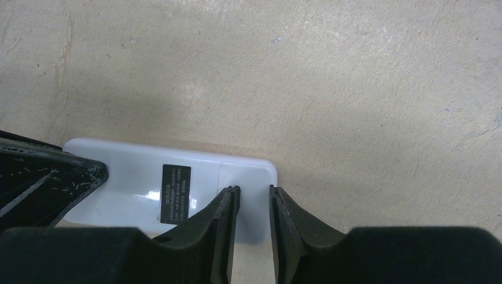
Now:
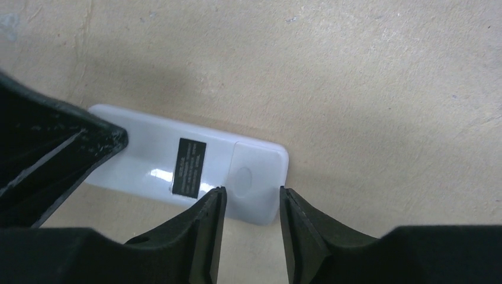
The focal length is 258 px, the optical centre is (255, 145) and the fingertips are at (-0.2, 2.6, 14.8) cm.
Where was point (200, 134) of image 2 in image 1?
[184, 158]
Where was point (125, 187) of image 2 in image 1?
[110, 222]
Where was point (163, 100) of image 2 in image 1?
[147, 126]
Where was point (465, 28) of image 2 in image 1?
[452, 41]
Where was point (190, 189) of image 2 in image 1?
[179, 216]
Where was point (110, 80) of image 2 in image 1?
[92, 108]
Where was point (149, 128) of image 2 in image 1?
[131, 158]
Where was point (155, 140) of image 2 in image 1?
[138, 170]
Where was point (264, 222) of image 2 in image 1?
[259, 241]
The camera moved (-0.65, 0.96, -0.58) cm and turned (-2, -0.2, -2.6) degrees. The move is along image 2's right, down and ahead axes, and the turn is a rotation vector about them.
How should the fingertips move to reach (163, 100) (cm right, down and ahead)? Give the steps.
In image 1: (147, 126)
Lens distortion: small
With the camera's turn undone = (147, 126) rotated by (2, 0.2, 2.6) degrees = (149, 112)
Parallax in x = 149 - 163 = -14 px
Pixels from centre = 149 - 255 = -106 px
Depth = (focal length · move right - pixels from centre · move ahead) / parallax = (258 · (-0.65) - (-106) · (-0.58)) / (-14) = (-167.7 - 61.48) / (-14) = -229.18 / (-14) = 16.4 cm
Right of the camera = (x - centre x) · depth / focal length = (163 - 255) · 16.4 / 258 = -5.8 cm
Down from the camera = (y - centre y) · depth / focal length = (100 - 145) · 16.4 / 258 = -2.9 cm
From the fingertips = (right, down, depth) - fingertips = (-5.8, -2.9, 16.4) - (-0.2, 2.6, 14.8) = (-5.6, -5.5, 1.6) cm
If I closed now, would that point be between the fingertips? no
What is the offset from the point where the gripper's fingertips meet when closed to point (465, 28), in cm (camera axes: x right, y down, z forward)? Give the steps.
In image 1: (452, 41)
Lens distortion: small
With the camera's turn undone = (452, 41) rotated by (2, 0.2, 2.6) degrees = (461, 39)
Parallax in y = 39 - 28 = 11 px
Pixels from centre = 39 - 145 = -106 px
Depth = (focal length · move down - pixels from centre · move ahead) / parallax = (258 · 0.96 - (-106) · (-0.58)) / 11 = (247.68 - 61.48) / 11 = 186.2 / 11 = 16.9 cm
Right of the camera ≈ 13.9 cm
Down from the camera ≈ -7.8 cm
From the fingertips = (right, down, depth) - fingertips = (13.9, -7.8, 16.9) - (-0.2, 2.6, 14.8) = (14.1, -10.4, 2.1) cm
If I closed now, would that point be between the fingertips? no
